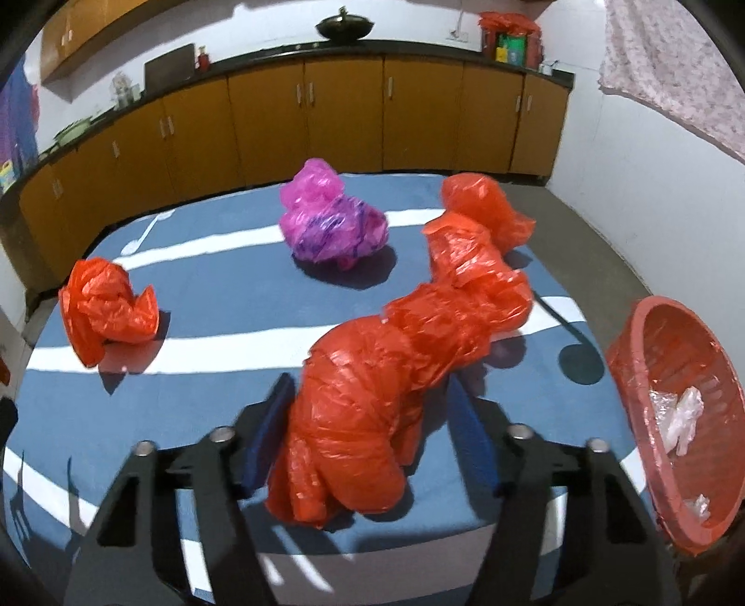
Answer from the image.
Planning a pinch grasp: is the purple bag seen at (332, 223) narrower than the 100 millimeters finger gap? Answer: yes
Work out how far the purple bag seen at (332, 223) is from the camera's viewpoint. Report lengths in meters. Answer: I'd say 0.179 meters.
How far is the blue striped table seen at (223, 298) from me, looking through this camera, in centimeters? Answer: About 19.4 centimeters.
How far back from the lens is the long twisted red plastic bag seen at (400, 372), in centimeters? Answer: Somewhere near 9.5 centimeters.
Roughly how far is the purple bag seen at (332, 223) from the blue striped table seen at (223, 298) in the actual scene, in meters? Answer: Around 0.099 meters.
